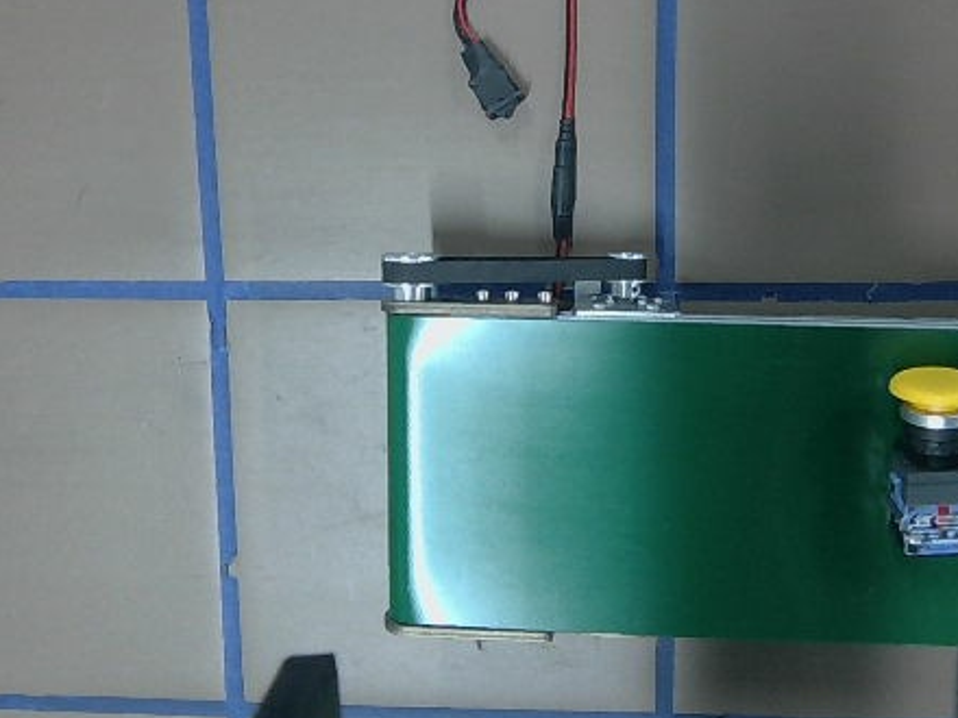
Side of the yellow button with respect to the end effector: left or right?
right
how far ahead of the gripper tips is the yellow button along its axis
11.0 in
